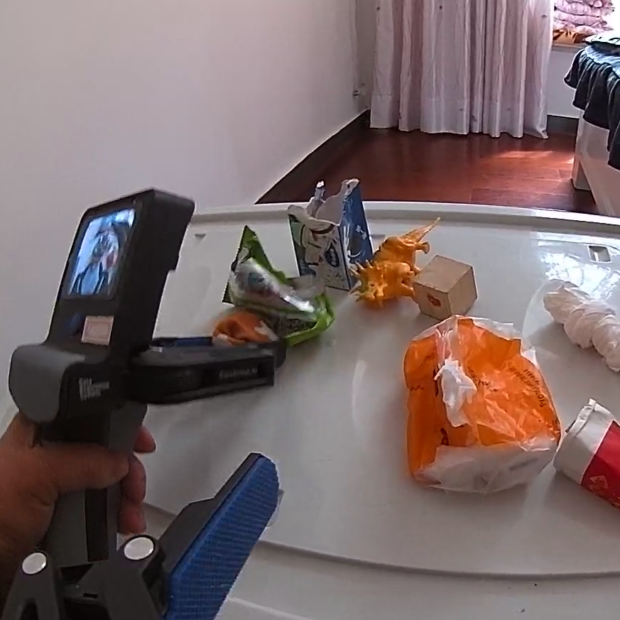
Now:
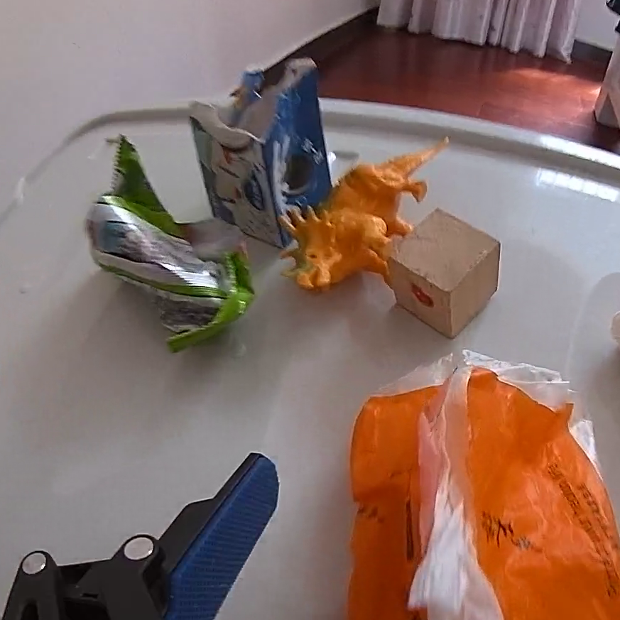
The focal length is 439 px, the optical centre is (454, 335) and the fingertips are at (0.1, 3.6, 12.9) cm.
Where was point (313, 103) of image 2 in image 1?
[359, 203]
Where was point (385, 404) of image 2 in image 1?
[419, 342]
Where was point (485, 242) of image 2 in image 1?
[464, 267]
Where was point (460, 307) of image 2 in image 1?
[455, 304]
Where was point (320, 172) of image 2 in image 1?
[365, 245]
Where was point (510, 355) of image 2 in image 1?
[482, 317]
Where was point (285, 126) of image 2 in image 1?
[347, 217]
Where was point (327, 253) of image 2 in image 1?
[380, 282]
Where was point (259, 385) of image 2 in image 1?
[345, 361]
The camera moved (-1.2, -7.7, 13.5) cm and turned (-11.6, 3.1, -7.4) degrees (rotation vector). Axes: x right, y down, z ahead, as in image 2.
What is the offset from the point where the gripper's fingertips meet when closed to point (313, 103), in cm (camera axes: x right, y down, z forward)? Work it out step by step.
Match in image 1: (359, 203)
Lens distortion: too large to triangulate
Depth by eye ≈ 17.3 cm
Right of the camera ≈ -6.4 cm
Down from the camera ≈ -10.6 cm
From the fingertips = (right, down, depth) - fingertips = (-6.4, -10.6, 17.3) - (0.1, 3.6, 12.9) = (-6.5, -14.2, 4.4) cm
Between the fingers? no
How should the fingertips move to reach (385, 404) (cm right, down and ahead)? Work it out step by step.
Match in image 1: (419, 342)
Lens distortion: small
Without the rotation = (419, 342) rotated by (11.6, -3.1, 7.4) degrees = (399, 246)
Shift in y = 246 - 404 = -158 px
Pixels from centre = 246 - 335 = -89 px
Depth = (focal length * move down - pixels from centre * move ahead) / shift = (439 * (-7.7) - (-89) * 13.5) / (-158) = (-3380.3 - (-1201.5)) / (-158) = -2178.8 / (-158) = 13.8 cm
Right of the camera = (x - centre x) * depth / focal length = (385 - 454) * 13.8 / 439 = -2.2 cm
Down from the camera = (y - centre y) * depth / focal length = (404 - 335) * 13.8 / 439 = 2.2 cm
From the fingertips = (right, down, depth) - fingertips = (-2.2, 2.2, 13.8) - (0.1, 3.6, 12.9) = (-2.3, -1.4, 0.9) cm
Between the fingers? maybe
